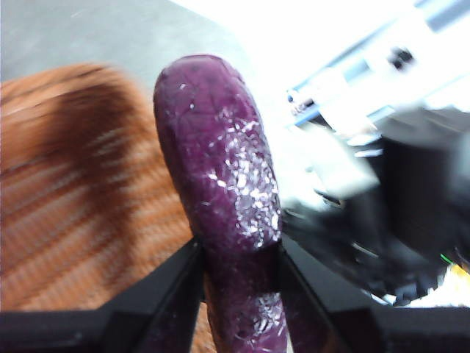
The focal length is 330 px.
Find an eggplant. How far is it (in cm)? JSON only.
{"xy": [224, 177], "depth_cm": 11.0}
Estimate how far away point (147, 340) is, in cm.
7.5
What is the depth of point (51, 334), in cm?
5.2
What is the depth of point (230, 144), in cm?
10.9
